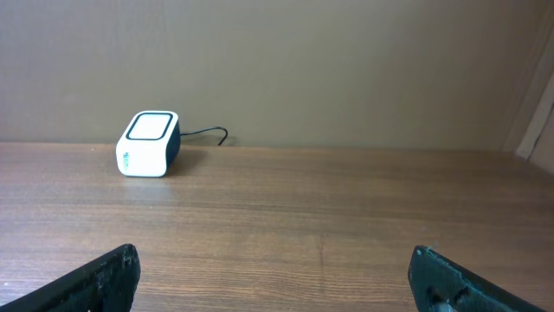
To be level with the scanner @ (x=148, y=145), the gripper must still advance 0.374 m.
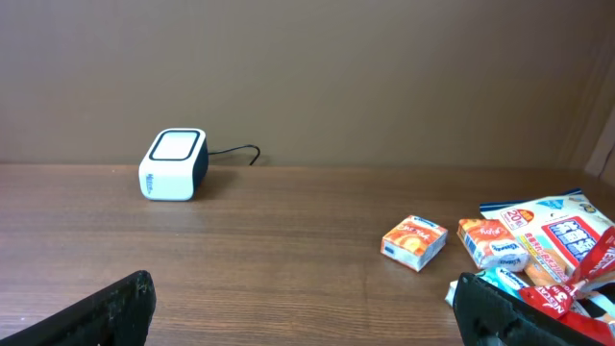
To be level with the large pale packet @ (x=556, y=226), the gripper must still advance 0.245 m.
